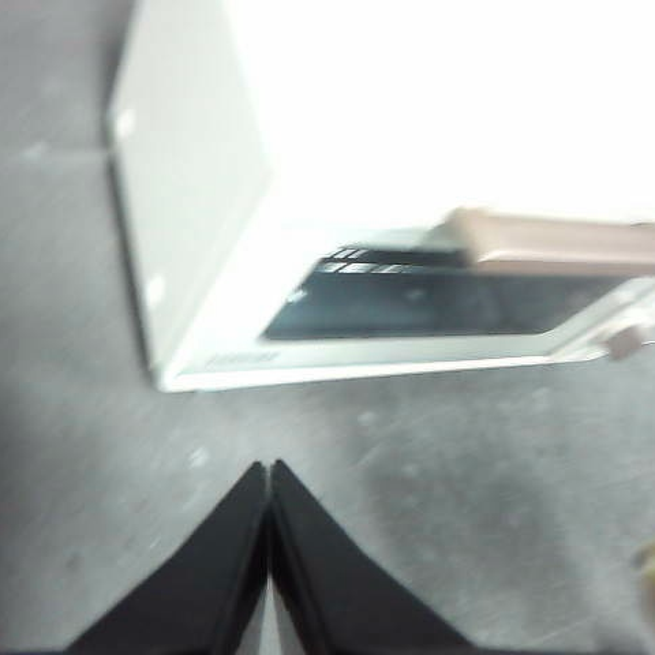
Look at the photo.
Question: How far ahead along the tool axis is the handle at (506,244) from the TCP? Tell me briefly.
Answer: Approx. 5.4 inches.

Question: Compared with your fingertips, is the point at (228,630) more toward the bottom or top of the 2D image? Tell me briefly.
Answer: The point at (228,630) is closer to the bottom edge than the fingertips.

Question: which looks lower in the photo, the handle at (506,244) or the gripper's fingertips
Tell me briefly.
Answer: The gripper's fingertips are lower in the photo.

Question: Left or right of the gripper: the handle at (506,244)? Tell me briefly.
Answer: Confirmed: right.

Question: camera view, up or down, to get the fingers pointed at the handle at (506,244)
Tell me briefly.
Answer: That's a move up.

